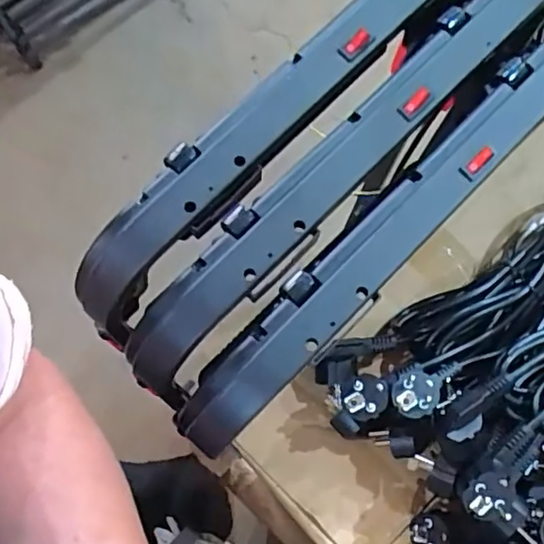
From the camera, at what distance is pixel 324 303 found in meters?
0.42

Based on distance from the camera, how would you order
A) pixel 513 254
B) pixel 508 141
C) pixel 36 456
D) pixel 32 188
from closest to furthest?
pixel 36 456, pixel 508 141, pixel 513 254, pixel 32 188

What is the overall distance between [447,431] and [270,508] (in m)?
0.36

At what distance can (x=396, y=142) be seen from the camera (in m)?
0.46

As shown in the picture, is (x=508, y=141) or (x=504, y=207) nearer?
(x=508, y=141)

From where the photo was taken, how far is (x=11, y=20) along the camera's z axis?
1994mm

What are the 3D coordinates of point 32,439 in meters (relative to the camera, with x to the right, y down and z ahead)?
(-0.153, 0.109, 0.390)

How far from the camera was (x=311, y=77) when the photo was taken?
0.49 metres

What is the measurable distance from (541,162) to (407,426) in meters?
0.29

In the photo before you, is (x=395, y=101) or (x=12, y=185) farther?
(x=12, y=185)

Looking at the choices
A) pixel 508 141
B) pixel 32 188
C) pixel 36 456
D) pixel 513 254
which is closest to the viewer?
pixel 36 456

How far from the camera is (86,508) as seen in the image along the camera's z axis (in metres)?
0.39

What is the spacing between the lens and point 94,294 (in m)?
0.47

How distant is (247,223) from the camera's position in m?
0.44

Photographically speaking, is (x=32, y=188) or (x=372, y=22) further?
(x=32, y=188)

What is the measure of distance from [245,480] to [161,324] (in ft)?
1.15

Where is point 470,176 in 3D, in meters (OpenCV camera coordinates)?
(0.144, -0.066, 0.442)

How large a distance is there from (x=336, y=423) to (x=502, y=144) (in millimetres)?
248

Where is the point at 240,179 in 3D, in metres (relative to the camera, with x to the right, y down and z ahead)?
(-0.021, -0.065, 0.469)

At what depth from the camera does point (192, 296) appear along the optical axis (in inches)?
17.43

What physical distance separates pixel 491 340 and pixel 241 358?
0.21 m

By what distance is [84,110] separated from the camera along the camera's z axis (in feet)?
6.23

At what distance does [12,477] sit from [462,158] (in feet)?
1.23
